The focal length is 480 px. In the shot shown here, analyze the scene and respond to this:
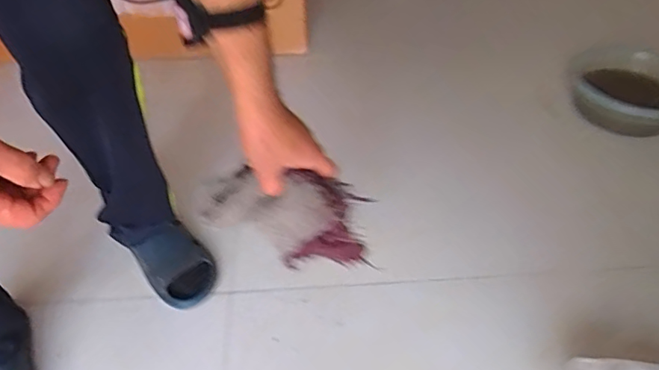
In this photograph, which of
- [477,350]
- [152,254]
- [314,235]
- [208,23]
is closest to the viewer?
[208,23]

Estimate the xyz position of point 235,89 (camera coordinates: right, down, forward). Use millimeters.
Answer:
(-93, -95, 474)

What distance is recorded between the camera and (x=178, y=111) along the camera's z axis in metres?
1.40

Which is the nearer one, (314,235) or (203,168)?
(314,235)

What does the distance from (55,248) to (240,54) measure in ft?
1.88

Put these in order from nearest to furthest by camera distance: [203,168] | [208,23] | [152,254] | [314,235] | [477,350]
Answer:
1. [208,23]
2. [314,235]
3. [477,350]
4. [152,254]
5. [203,168]

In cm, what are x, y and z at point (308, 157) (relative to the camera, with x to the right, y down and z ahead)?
(-2.4, -3.2, 54.1)

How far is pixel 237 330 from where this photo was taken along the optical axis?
819mm

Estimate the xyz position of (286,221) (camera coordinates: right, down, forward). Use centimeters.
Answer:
(-4.8, 4.2, 53.6)

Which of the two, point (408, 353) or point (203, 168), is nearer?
point (408, 353)

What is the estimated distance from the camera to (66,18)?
0.53m

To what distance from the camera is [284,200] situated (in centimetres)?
53.1

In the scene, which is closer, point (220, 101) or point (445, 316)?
point (445, 316)

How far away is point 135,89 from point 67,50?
0.11m

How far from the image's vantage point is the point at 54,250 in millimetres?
810

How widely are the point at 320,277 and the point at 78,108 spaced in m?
0.49

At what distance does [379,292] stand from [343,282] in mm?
69

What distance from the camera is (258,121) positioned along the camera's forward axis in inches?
19.21

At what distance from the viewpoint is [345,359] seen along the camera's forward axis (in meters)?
0.79

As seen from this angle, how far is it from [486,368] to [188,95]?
1083mm

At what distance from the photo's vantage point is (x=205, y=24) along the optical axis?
0.45 metres

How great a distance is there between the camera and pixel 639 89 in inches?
49.92

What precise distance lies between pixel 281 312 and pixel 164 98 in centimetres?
82.5
